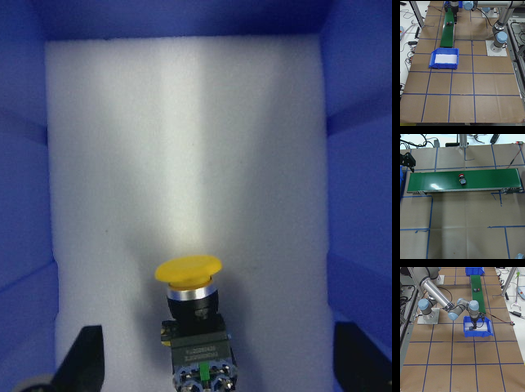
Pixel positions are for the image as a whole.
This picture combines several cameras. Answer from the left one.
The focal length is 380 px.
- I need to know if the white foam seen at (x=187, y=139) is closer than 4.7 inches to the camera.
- no
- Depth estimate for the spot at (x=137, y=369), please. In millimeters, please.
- Roughly 238 millimeters from the viewpoint.
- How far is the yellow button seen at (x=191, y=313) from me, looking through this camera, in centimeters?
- The depth is 21.2 centimeters.
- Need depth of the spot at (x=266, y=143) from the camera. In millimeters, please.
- Close to 239 millimeters.
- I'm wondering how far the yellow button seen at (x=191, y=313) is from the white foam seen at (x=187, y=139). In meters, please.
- ~0.105 meters
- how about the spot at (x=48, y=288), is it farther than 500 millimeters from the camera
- no
